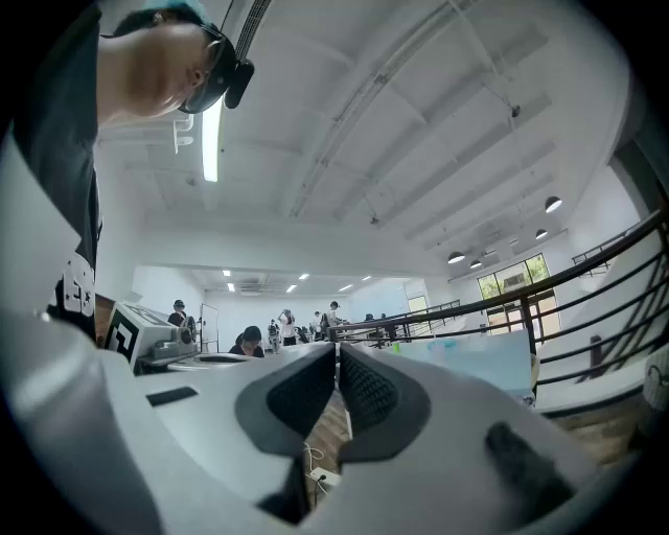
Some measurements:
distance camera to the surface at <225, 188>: 2576 millimetres.
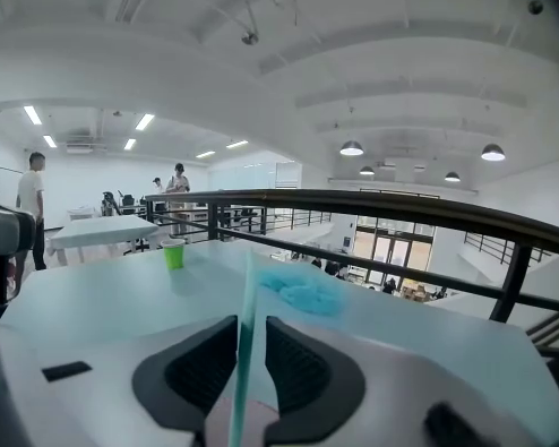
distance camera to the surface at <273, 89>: 3801 millimetres.
